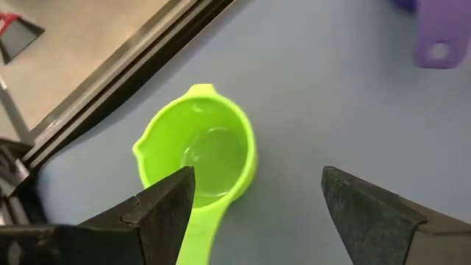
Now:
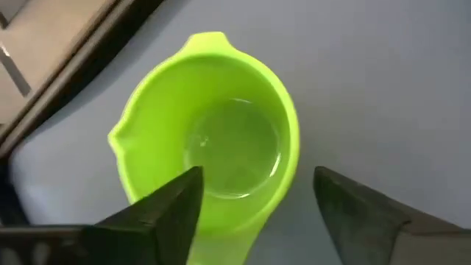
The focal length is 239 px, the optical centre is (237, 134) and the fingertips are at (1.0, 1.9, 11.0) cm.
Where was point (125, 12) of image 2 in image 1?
[138, 71]
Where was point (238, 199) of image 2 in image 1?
[216, 197]
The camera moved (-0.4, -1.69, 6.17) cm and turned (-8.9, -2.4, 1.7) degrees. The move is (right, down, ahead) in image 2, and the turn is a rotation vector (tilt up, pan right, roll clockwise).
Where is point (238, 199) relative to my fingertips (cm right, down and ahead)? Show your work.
Same point in image 1: (216, 197)
Lens distortion: small
With the camera's turn undone = (216, 197) rotated by (8.9, 2.4, -1.7) degrees = (228, 159)
Shift in y = 159 - 199 = -40 px
Pixels from centre = 159 - 134 = 25 px
Depth = (focal length × move down - pixels from centre × move ahead) / shift = (239 × (-1.69) - 25 × 6.17) / (-40) = (-403.91 - 154.25) / (-40) = -558.16 / (-40) = 14.0 cm
Right of the camera = (x - centre x) × depth / focal length = (238 - 237) × 14.0 / 239 = 0.1 cm
Down from the camera = (y - centre y) × depth / focal length = (199 - 134) × 14.0 / 239 = 3.8 cm
From the fingertips = (right, down, depth) - fingertips = (0.1, 3.8, 14.0) - (1.0, 1.9, 11.0) = (-0.9, 1.9, 3.0) cm
Between the fingers? no
